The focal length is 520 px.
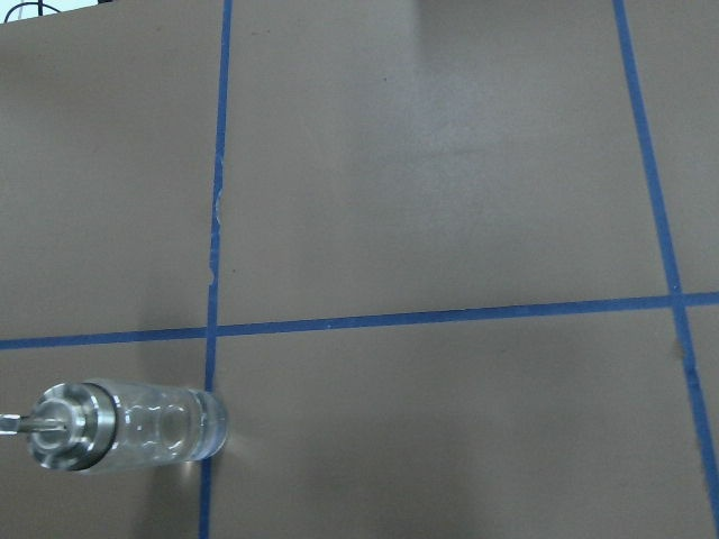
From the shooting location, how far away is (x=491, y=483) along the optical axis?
1.351 feet

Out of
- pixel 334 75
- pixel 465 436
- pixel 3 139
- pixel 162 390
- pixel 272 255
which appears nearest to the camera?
pixel 162 390

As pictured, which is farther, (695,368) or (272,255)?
(272,255)

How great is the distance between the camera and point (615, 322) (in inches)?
16.74

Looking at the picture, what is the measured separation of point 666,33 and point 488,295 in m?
0.300

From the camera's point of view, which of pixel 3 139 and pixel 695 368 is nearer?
pixel 695 368

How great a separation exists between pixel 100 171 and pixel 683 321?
574 mm

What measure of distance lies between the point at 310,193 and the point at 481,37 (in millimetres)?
229

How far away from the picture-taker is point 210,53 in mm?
568

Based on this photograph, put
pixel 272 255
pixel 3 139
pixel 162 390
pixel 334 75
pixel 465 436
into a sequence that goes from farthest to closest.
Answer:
pixel 3 139
pixel 334 75
pixel 272 255
pixel 465 436
pixel 162 390

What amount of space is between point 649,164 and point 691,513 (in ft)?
0.923

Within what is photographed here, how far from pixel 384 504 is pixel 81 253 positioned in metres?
0.387

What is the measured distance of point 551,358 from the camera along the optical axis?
16.81 inches

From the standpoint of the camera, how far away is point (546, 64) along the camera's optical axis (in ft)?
1.617

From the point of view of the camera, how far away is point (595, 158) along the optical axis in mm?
462

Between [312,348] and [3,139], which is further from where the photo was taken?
[3,139]

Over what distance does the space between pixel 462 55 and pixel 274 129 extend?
0.657 ft

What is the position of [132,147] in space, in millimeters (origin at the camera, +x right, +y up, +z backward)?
(-245, 129, -555)

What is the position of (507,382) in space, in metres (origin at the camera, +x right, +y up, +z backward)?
(0.121, -0.095, -0.429)

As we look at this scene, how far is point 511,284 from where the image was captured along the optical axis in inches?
17.62

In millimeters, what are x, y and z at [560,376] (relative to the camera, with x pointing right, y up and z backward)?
(162, -89, -422)

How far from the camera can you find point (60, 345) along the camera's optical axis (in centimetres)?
51.1

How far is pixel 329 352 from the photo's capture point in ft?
1.514
